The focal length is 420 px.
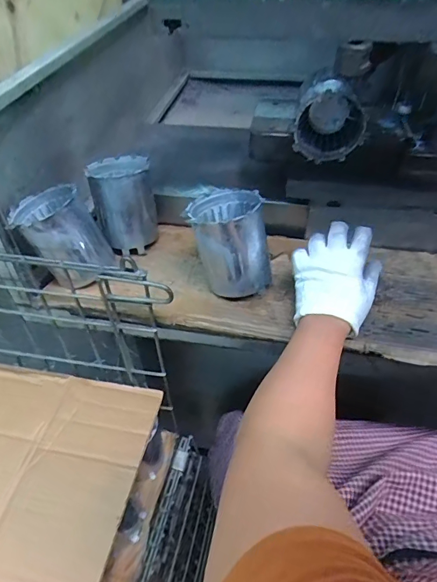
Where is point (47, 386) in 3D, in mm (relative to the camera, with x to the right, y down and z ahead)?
(-260, 145, 630)

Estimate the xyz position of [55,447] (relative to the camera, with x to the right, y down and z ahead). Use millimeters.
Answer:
(-222, 213, 566)

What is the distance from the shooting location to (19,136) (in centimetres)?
54.7

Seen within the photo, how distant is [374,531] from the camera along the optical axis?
16.86 inches

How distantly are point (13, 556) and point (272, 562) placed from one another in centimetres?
44.5

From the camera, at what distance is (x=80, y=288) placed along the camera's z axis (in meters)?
0.563

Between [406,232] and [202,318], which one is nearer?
[202,318]

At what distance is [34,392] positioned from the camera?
0.622m

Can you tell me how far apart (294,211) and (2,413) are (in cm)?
52.3

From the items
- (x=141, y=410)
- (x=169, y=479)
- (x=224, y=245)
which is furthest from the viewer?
(x=169, y=479)

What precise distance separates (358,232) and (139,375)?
1.219 ft

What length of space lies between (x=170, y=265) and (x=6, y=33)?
123.7cm

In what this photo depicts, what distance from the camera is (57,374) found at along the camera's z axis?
2.120 feet

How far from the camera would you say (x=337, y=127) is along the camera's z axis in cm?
58.2

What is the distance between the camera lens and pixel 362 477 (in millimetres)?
514

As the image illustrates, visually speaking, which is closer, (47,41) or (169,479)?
(169,479)

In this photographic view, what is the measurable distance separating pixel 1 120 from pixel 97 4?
1.066 meters

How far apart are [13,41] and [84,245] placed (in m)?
1.205

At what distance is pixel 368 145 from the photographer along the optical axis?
564 millimetres

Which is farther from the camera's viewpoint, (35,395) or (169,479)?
(169,479)

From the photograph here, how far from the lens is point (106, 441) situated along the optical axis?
0.574 m

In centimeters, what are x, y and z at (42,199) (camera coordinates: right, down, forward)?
(-24.1, -12.6, 56.9)

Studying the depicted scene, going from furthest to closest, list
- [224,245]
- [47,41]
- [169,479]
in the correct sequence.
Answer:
1. [47,41]
2. [169,479]
3. [224,245]
